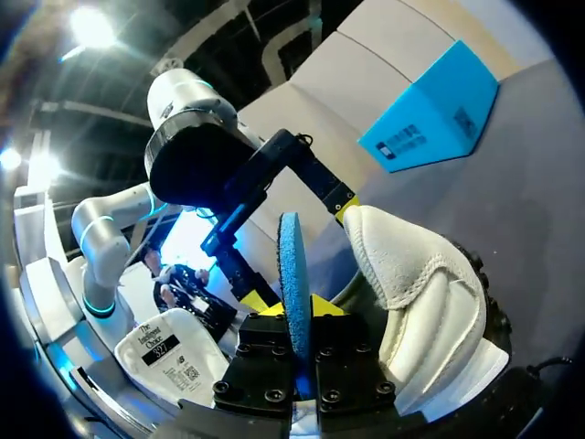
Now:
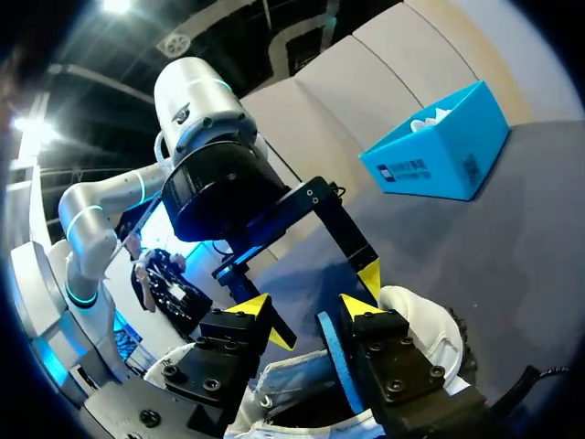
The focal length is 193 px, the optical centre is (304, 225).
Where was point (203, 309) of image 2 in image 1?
[227, 318]
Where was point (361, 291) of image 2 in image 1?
hidden
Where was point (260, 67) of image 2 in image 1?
[256, 78]
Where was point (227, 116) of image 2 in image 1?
[205, 103]
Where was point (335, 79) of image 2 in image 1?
[327, 75]
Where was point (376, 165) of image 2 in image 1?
[374, 144]
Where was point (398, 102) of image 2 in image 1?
[393, 88]
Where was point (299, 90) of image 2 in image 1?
[295, 92]
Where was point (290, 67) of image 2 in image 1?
[286, 74]
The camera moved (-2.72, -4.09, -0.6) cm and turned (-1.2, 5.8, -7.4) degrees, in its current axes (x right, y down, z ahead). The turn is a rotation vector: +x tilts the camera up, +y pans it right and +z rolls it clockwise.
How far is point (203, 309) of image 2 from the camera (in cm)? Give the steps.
Match in image 1: (227, 318)
Lens distortion: too large to triangulate
Depth by eye ≈ 124.9 cm
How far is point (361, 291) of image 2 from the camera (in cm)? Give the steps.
Match in image 1: hidden, so can't triangulate
Depth by eye ≈ 29.5 cm
